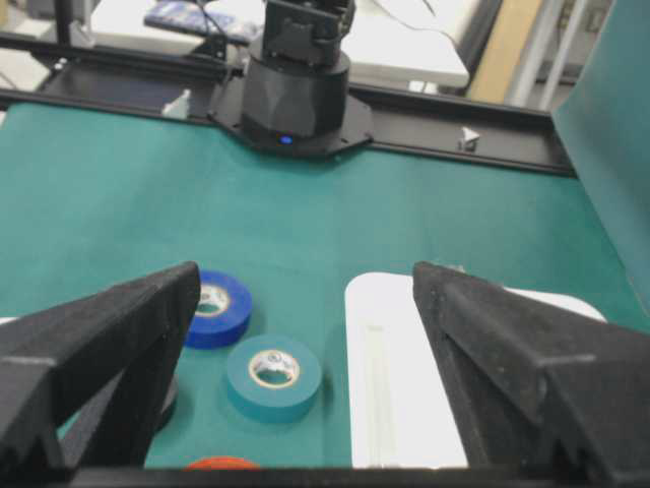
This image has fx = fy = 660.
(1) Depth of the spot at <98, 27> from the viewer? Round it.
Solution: roughly 107cm
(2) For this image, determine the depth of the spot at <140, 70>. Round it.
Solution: roughly 87cm
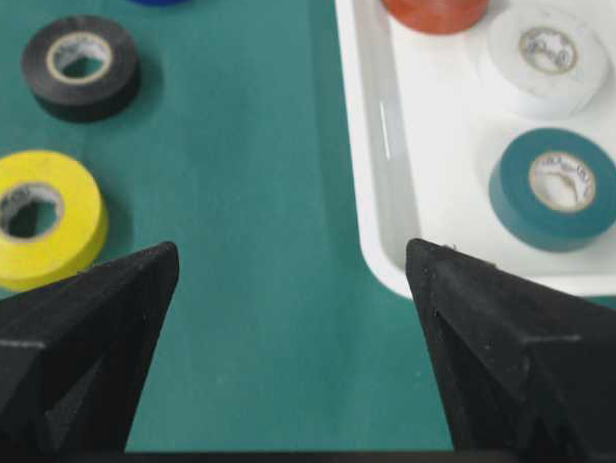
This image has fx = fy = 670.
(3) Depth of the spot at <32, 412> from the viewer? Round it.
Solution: roughly 9cm
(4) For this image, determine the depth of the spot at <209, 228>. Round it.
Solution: roughly 36cm
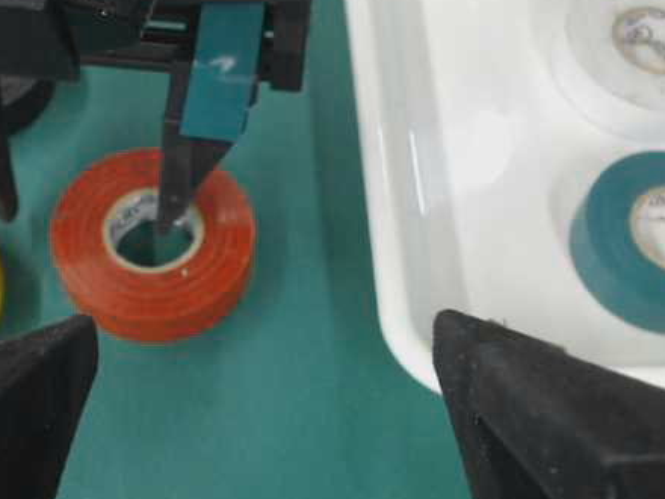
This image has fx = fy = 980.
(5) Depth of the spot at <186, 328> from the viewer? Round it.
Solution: roughly 34cm
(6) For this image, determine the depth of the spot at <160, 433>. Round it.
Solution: roughly 33cm
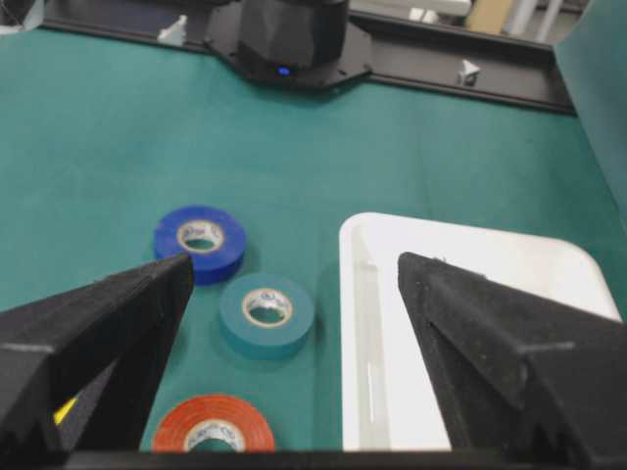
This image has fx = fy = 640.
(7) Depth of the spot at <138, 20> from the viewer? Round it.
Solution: roughly 77cm
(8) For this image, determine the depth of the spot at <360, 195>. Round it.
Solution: roughly 60cm
